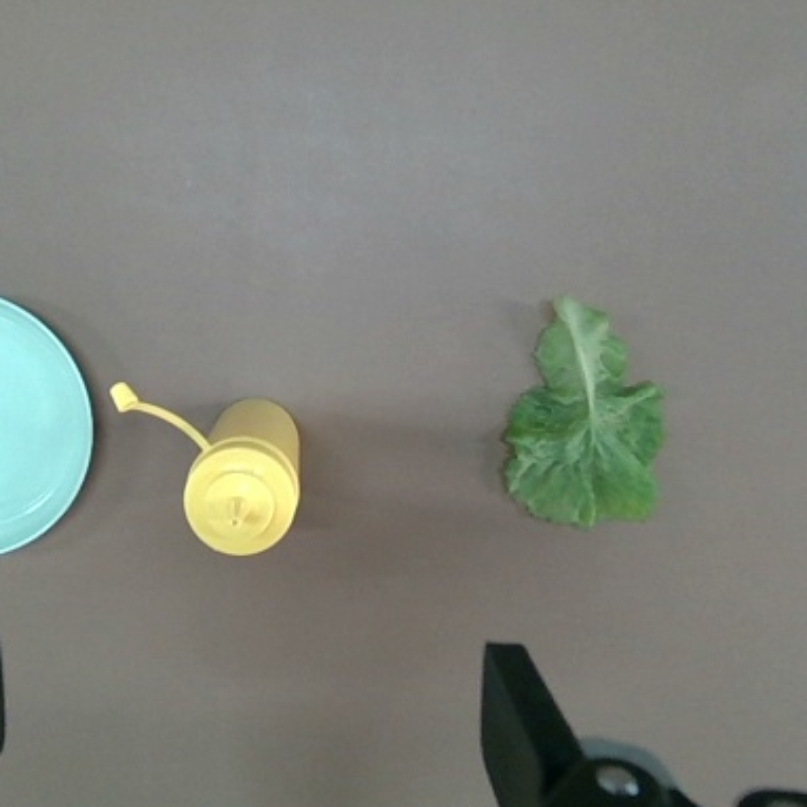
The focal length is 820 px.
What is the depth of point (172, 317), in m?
0.599
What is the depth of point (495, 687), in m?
0.138
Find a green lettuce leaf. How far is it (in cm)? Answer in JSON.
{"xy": [586, 427], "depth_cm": 58.4}
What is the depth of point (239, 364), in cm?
60.2
